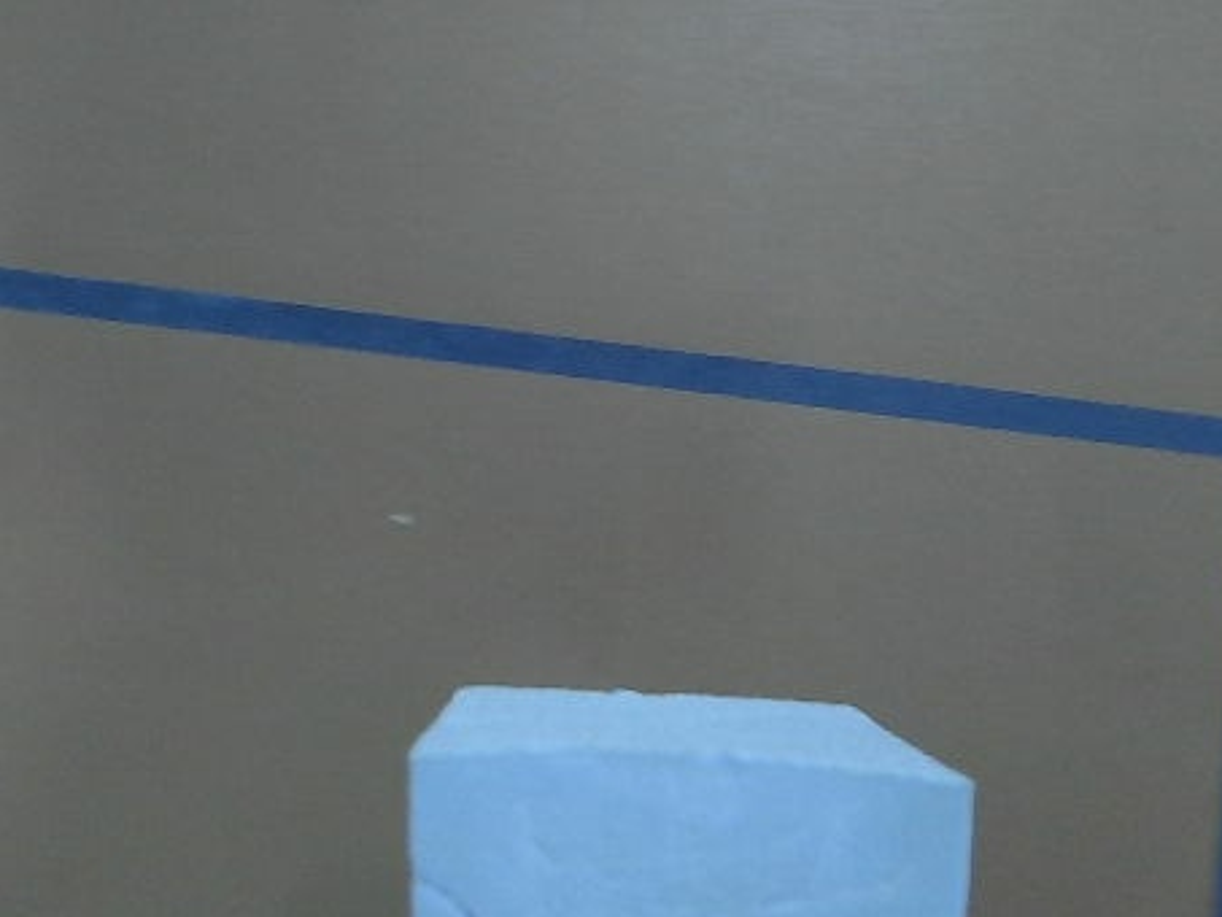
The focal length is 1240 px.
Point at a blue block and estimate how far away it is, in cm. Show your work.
Pixel: (654, 875)
Edge pixels: (414, 869), (967, 869)
Size in the image = 967 - 414 = 553 px
True size ≈ 6.2 cm
Distance from the camera = focal length * true size / size in the image = 1240 * 6.2 / 553 = 13.9 cm
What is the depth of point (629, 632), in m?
0.30
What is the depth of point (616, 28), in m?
0.32
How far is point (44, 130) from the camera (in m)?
0.31
